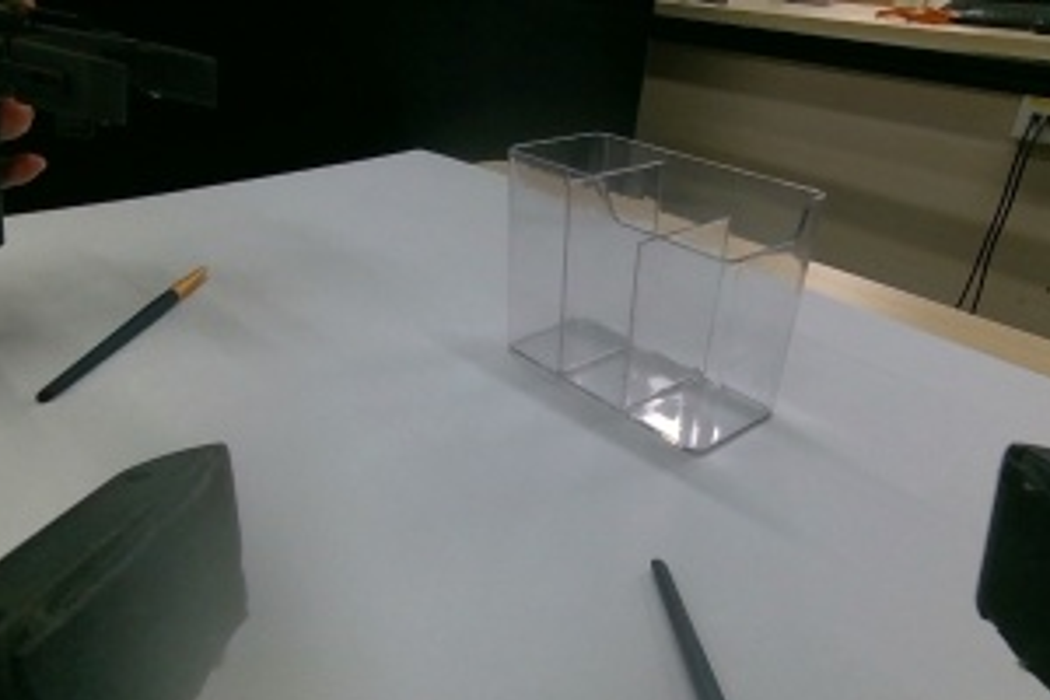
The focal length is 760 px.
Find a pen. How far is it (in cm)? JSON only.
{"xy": [187, 288], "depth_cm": 43.4}
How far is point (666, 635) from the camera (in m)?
0.234
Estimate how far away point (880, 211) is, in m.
1.484
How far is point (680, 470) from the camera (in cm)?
30.7
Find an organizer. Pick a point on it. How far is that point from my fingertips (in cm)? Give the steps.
Where the fingertips would meet: pixel (597, 463), depth ≈ 11.2 cm
Organizer: pixel (712, 271), depth ≈ 27.3 cm
Ahead = object depth - fingertip depth = 27.3 - 11.2 = 16.1 cm
Right of the fingertips ≈ 5.4 cm
Down from the fingertips ≈ -5.9 cm
Straight-line distance = sqrt(ahead^2 + right^2 + down^2) = sqrt(16.1^2 + 5.4^2 + (-5.9)^2) = 18.0 cm
